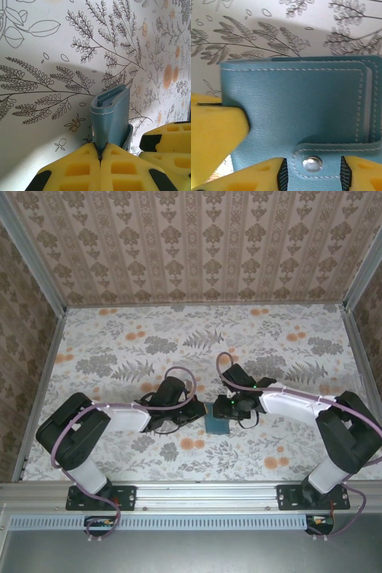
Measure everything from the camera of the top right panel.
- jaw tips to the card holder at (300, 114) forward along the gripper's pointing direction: 1.8 cm
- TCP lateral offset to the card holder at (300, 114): Left by 0.7 cm
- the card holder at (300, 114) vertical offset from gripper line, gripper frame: Up by 1.6 cm
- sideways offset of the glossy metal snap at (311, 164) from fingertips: Left by 0.1 cm
